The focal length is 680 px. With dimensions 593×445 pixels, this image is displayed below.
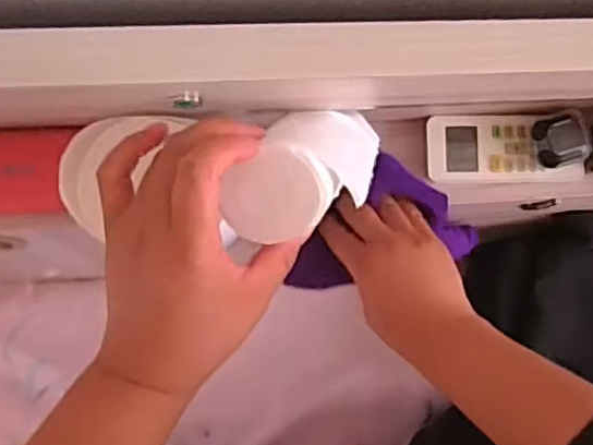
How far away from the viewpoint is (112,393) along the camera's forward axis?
35.4cm

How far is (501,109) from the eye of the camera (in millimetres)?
531

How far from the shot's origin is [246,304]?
1.168 feet

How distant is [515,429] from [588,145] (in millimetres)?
231

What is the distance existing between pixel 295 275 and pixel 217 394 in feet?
1.206

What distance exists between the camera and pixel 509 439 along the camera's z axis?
40.9 centimetres

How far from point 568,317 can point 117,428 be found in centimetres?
50.8

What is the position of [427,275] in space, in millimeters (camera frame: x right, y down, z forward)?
(96, 38, 480)

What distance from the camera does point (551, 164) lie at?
0.512 meters

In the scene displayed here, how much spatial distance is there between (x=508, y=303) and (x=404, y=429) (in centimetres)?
22.6

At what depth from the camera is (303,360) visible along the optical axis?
2.780ft

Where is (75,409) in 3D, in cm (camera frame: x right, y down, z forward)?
(-10.1, 8.9, 35.1)

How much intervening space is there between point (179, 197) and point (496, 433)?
247 mm

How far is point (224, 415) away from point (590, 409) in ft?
1.761

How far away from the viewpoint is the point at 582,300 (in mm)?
689

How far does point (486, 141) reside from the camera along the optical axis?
1.745ft

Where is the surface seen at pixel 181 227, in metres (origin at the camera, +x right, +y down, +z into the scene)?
(-0.050, 0.002, 0.327)

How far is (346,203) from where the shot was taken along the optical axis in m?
0.518
